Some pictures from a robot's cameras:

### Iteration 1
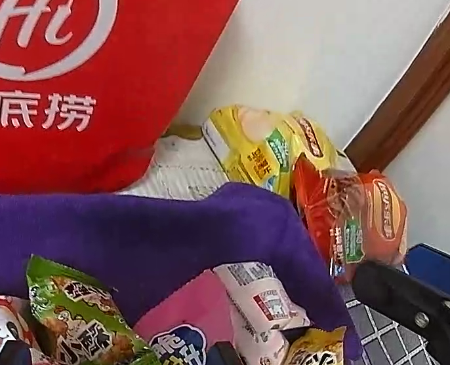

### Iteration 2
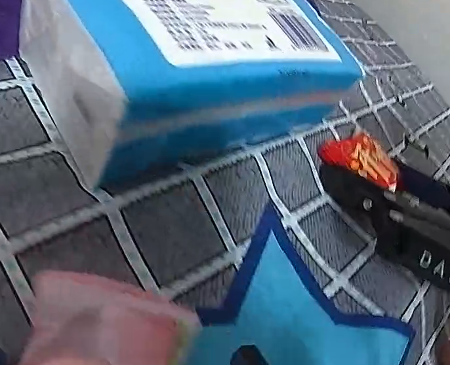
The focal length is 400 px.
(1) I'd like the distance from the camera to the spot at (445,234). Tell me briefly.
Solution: About 6.5 in.
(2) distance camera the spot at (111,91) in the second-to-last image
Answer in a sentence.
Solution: It's about 8.9 in away.
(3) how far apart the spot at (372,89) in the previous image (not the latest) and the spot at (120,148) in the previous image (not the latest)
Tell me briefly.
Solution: Best guess: 18.5 in.
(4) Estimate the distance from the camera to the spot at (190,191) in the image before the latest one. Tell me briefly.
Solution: Looks like 14.6 in.
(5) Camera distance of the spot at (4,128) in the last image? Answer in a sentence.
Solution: The depth is 5.8 in.
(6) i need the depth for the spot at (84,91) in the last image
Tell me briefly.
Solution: Estimated at 5.1 in.
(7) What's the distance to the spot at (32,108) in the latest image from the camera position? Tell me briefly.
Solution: Roughly 6.2 in.
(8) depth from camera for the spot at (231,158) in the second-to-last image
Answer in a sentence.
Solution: The depth is 15.9 in.
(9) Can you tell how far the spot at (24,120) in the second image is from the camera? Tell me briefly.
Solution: Depth: 6.0 in.
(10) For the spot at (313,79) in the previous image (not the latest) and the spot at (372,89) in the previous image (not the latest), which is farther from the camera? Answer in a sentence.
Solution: The spot at (372,89) in the previous image (not the latest) sits farther back.
